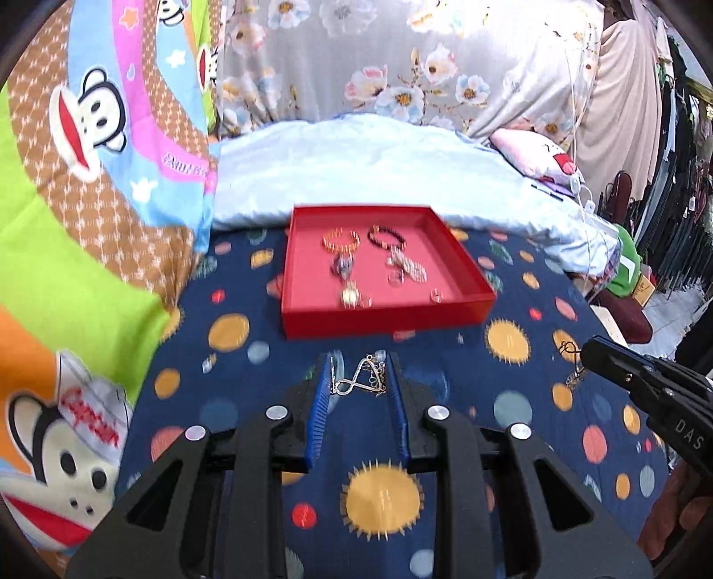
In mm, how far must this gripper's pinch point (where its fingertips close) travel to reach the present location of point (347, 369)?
144

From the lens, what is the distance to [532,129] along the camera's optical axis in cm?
96.9

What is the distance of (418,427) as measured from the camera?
7.3cm

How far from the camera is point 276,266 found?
15.18 inches

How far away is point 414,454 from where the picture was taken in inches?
2.51

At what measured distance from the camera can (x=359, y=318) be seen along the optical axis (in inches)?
10.96

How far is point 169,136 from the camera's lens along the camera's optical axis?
442mm

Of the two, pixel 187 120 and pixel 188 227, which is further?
pixel 187 120

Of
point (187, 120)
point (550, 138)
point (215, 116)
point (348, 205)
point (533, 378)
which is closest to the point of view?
point (533, 378)

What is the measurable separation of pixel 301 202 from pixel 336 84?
0.815 m

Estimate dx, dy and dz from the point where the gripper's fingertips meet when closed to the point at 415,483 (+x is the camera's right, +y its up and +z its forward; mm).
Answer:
(50, -128, 53)

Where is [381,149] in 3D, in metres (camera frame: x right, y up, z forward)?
(0.080, 0.454, 0.807)

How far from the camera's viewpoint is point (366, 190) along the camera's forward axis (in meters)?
0.525

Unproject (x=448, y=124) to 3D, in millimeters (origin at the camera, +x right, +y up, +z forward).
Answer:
(432, 770, 1064)

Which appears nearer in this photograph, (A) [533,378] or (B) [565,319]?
(A) [533,378]

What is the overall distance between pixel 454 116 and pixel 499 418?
1260 mm

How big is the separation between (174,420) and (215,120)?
0.983 m

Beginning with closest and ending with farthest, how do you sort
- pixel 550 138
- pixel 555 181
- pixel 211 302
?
pixel 211 302
pixel 555 181
pixel 550 138

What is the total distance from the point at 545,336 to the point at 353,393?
276mm

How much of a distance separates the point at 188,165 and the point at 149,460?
21.51 inches

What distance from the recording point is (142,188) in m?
0.346

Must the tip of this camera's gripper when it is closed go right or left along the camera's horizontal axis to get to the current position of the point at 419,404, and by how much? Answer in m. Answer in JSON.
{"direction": "right", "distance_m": 0.021}

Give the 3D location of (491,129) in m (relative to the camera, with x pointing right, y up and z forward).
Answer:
(0.635, 0.750, 1.016)

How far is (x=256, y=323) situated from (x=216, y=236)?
241mm

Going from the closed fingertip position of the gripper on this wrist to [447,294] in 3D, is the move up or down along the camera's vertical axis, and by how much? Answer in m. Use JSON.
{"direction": "up", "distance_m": 0.028}

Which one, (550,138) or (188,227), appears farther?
(550,138)

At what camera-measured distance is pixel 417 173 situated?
25.57 inches
